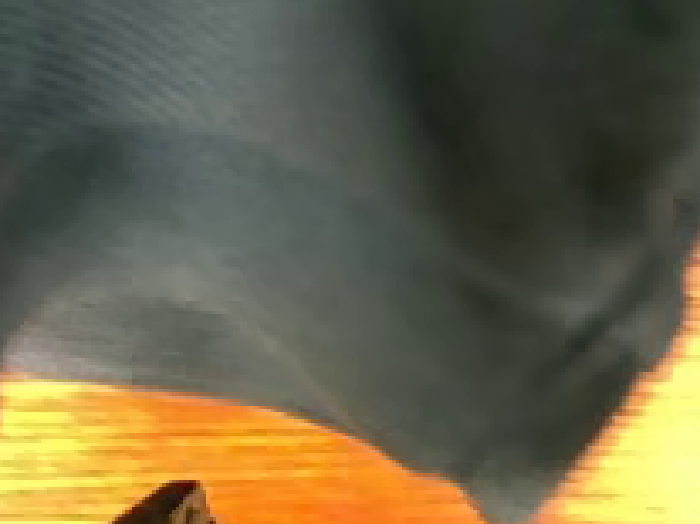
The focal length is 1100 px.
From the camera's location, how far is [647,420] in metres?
0.14

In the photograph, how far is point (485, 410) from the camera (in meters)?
0.13

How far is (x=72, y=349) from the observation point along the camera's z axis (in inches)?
4.85

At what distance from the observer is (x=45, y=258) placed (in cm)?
11.3

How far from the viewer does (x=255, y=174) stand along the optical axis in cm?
11.6

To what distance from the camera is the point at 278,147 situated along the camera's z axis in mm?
115

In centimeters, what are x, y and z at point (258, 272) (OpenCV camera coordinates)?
(-0.9, 0.1, 11.9)

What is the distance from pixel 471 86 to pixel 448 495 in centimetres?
5.4

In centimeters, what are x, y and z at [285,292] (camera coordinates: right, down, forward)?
(-0.6, 0.3, 12.0)

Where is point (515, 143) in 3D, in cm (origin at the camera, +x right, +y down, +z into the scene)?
(1.8, -1.3, 11.7)

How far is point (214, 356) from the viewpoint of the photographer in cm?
12.7

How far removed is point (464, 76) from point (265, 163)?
0.88 inches

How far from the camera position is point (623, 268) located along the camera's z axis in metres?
0.12

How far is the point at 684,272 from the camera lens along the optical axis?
13.1 centimetres
